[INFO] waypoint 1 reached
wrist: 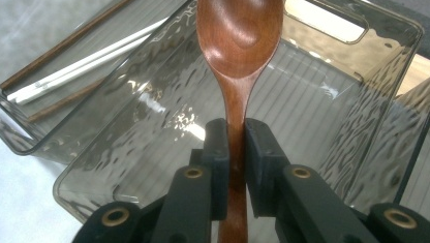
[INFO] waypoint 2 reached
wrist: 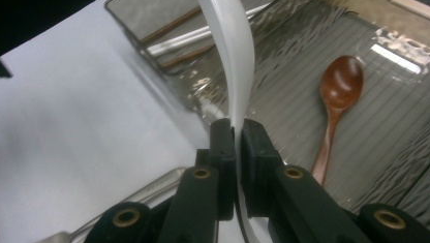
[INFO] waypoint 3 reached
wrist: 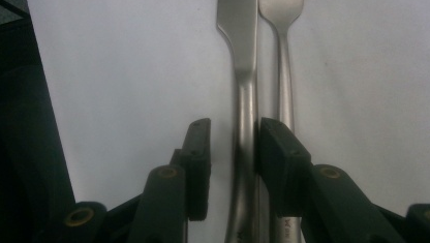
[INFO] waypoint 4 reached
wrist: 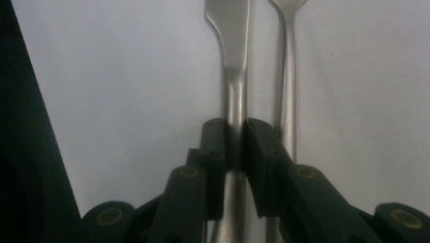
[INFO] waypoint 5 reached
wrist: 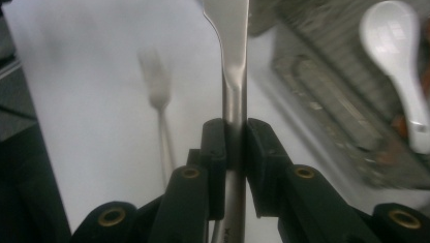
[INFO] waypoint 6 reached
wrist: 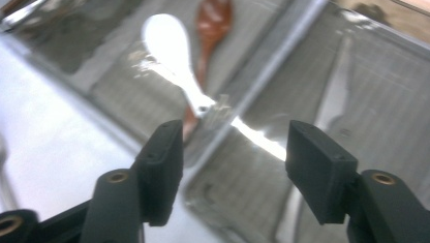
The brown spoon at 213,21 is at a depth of 24.1 centimeters.
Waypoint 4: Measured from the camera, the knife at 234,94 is 9.1 centimeters away.
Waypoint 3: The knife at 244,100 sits 11.1 centimeters from the camera.
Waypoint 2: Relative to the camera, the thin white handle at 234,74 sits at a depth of 8.4 centimeters.
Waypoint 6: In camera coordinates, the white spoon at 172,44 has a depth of 23.9 centimeters.
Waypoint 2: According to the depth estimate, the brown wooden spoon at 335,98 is 23.4 centimeters from the camera.
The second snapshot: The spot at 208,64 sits 21.5 centimeters from the camera.
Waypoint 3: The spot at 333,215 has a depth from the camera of 5.3 centimeters.
